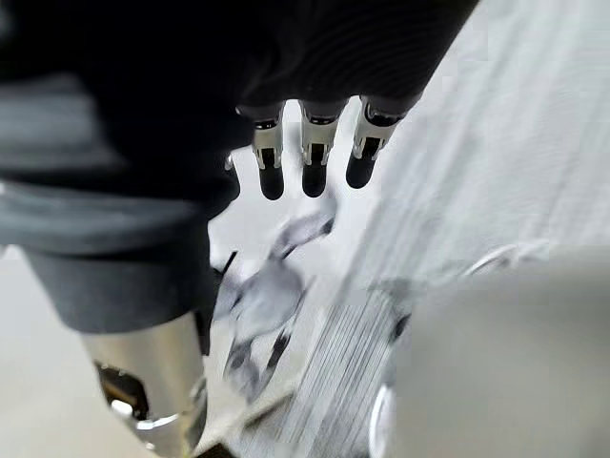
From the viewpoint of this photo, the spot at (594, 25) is 46 cm away.
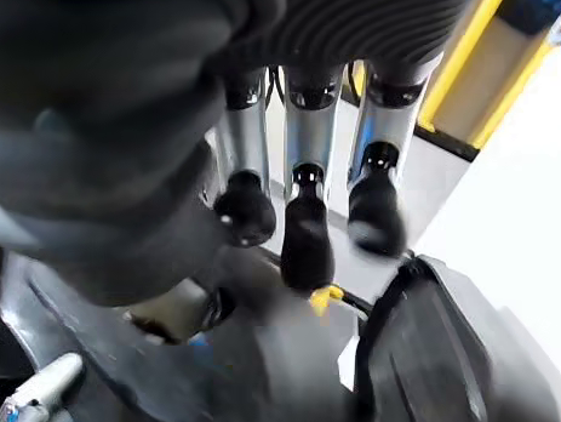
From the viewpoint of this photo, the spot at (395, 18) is 7 cm away.
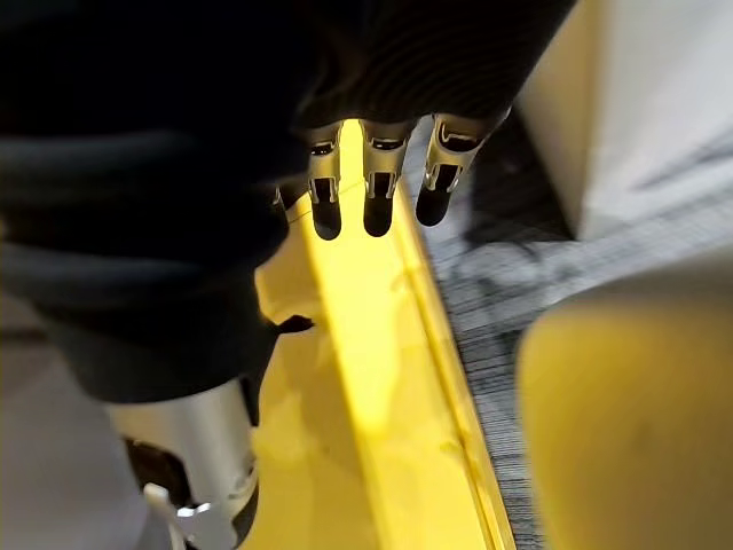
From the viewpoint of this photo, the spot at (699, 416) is 9 cm away.
